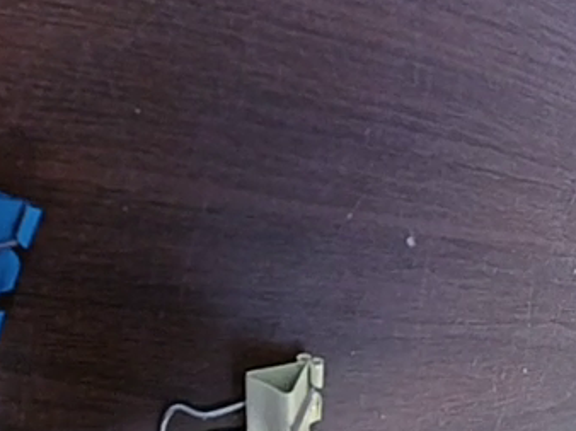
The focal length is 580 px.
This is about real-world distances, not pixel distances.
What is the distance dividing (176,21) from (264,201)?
0.04m

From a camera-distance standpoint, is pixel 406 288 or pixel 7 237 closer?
pixel 7 237

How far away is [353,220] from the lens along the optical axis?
121 millimetres

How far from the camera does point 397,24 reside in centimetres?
11.6

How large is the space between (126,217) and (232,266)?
23 mm

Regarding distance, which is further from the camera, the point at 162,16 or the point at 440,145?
the point at 440,145

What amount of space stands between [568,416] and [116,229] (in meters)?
0.17

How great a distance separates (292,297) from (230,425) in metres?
0.03

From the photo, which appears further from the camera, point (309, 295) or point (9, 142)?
point (309, 295)

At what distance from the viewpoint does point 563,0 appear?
5.46 inches

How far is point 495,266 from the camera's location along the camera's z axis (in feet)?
0.48

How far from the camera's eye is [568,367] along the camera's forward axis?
0.18m

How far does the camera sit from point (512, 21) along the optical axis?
5.16 inches

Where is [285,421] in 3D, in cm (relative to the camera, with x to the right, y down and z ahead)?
(0.0, 4.2, 11.3)

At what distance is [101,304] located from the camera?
100 millimetres

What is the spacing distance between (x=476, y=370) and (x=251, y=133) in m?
0.10

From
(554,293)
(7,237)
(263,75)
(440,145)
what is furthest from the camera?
(554,293)

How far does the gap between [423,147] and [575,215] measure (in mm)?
67

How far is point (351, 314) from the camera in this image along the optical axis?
0.13 m

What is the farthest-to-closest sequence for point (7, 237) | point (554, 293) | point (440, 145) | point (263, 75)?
point (554, 293), point (440, 145), point (263, 75), point (7, 237)

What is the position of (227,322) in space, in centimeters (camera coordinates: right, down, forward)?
(-1.2, 2.1, 11.3)

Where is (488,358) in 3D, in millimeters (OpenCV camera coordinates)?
(56, 41, 153)

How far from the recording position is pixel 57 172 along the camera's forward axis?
9.2 cm
